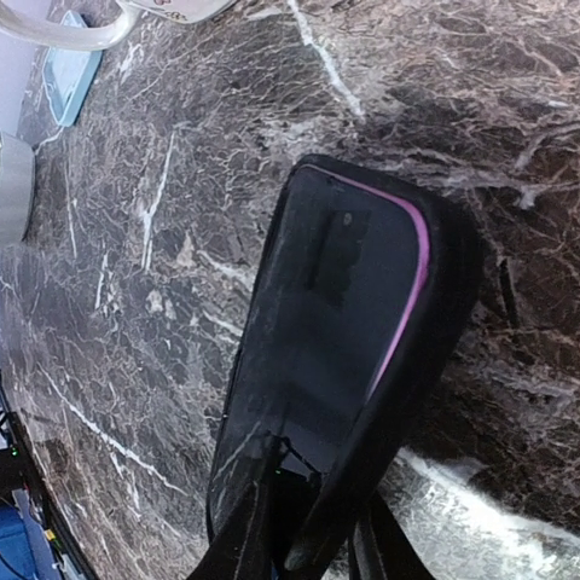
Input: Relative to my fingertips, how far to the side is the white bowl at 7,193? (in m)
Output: Looks like 0.303 m left.
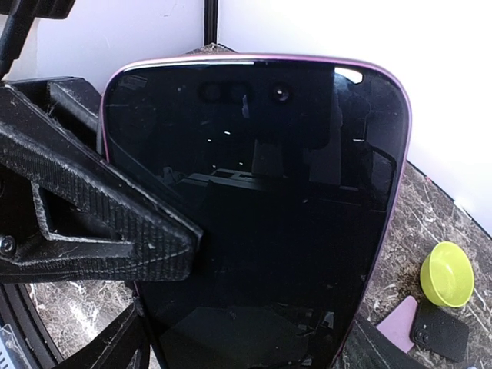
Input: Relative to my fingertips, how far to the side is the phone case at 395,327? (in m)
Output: Looks like 0.231 m right.
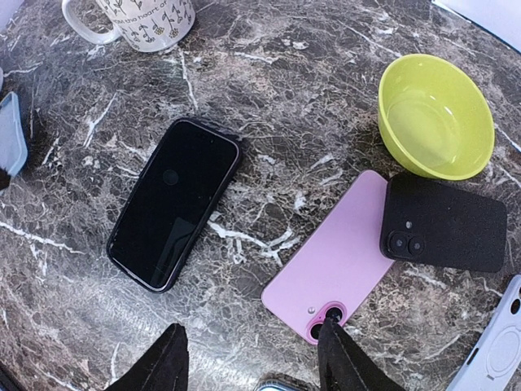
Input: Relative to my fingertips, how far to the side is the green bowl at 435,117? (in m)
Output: Looks like 0.170 m right.
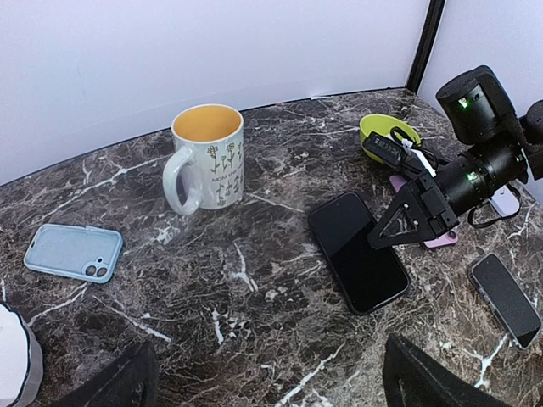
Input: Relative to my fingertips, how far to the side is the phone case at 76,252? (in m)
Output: Looks like 0.257 m left.
